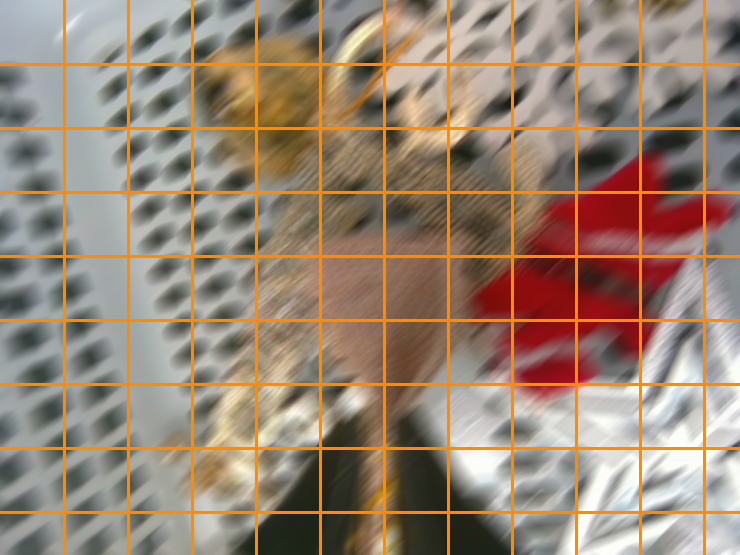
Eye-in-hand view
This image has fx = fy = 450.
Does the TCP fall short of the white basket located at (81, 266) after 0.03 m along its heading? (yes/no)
yes

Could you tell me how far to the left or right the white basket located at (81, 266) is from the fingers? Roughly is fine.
left: 0.09 m

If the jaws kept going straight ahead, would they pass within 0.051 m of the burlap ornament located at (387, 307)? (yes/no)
yes

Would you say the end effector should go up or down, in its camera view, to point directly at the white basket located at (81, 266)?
up

